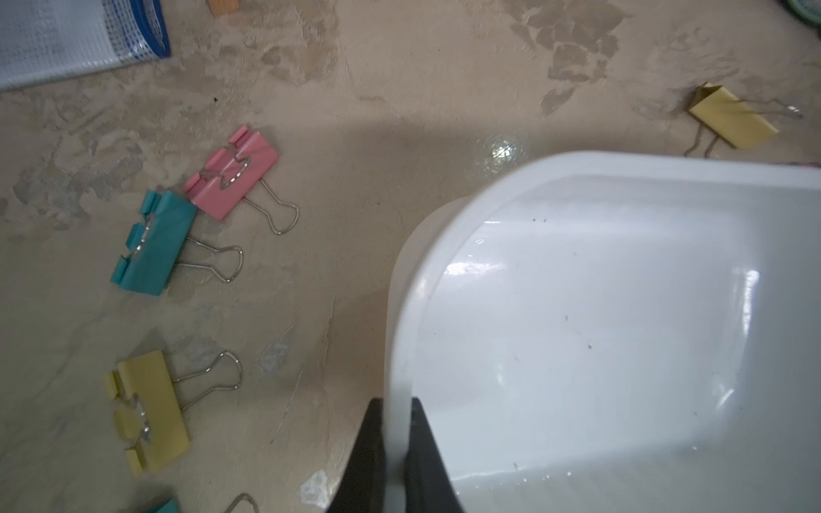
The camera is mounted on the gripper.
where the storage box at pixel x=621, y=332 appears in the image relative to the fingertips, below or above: above
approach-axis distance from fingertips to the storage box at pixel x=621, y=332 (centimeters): 5.8
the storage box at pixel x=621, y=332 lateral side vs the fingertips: right
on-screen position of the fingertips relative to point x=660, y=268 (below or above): below
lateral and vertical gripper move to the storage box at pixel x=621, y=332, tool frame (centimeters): 12.2 to the right, then 2.1 down
